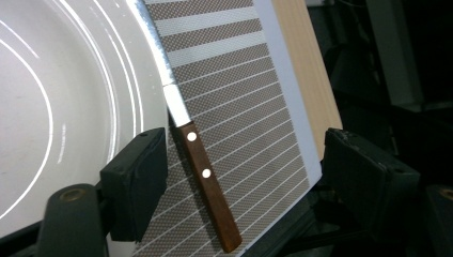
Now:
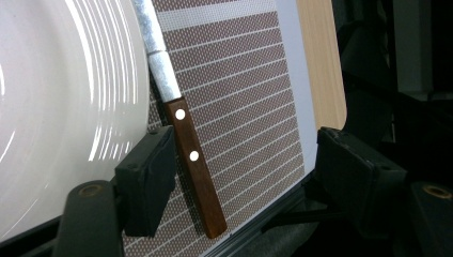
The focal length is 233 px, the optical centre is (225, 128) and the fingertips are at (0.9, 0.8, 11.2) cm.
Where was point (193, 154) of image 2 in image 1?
[206, 172]
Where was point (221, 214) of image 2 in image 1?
[235, 228]
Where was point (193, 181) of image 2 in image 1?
[207, 197]
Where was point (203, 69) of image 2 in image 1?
[208, 96]
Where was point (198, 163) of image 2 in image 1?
[210, 180]
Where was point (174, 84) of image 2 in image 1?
[184, 110]
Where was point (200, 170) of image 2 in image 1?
[212, 186]
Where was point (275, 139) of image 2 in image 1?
[277, 155]
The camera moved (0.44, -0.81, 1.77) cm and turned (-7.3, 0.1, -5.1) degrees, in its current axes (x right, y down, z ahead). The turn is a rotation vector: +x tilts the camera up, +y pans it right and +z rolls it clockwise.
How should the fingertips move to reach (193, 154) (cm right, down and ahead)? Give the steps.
Same point in image 1: (206, 172)
Lens distortion: small
Corrected for the turn = (206, 172) rotated by (7.3, -0.1, 5.1) degrees = (203, 140)
Disparity in y = 140 - 154 = -14 px
Pixels from centre = 140 - 128 = 12 px
Depth = (focal length * move down - pixels from centre * move ahead) / disparity = (233 * (-0.81) - 12 * 1.77) / (-14) = (-188.73 - 21.24) / (-14) = -209.97 / (-14) = 15.0 cm
Right of the camera = (x - centre x) * depth / focal length = (193 - 225) * 15.0 / 233 = -2.1 cm
Down from the camera = (y - centre y) * depth / focal length = (154 - 128) * 15.0 / 233 = 1.7 cm
From the fingertips = (right, down, depth) - fingertips = (-2.1, 1.7, 15.0) - (0.9, 0.8, 11.2) = (-3.0, 0.9, 3.8) cm
Would closing now pinch that exact spot? no
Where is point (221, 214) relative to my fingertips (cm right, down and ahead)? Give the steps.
Same point in image 1: (235, 228)
Lens distortion: small
Corrected for the turn = (235, 228) rotated by (7.3, -0.1, 5.1) degrees = (227, 195)
Disparity in y = 195 - 214 = -19 px
Pixels from centre = 195 - 128 = 67 px
Depth = (focal length * move down - pixels from centre * move ahead) / disparity = (233 * (-0.81) - 67 * 1.77) / (-19) = (-188.73 - 118.59) / (-19) = -307.32 / (-19) = 16.2 cm
Right of the camera = (x - centre x) * depth / focal length = (221 - 225) * 16.2 / 233 = -0.3 cm
Down from the camera = (y - centre y) * depth / focal length = (214 - 128) * 16.2 / 233 = 6.0 cm
From the fingertips = (right, down, depth) - fingertips = (-0.3, 6.0, 16.2) - (0.9, 0.8, 11.2) = (-1.2, 5.2, 5.0) cm
Would closing now pinch that exact spot? no
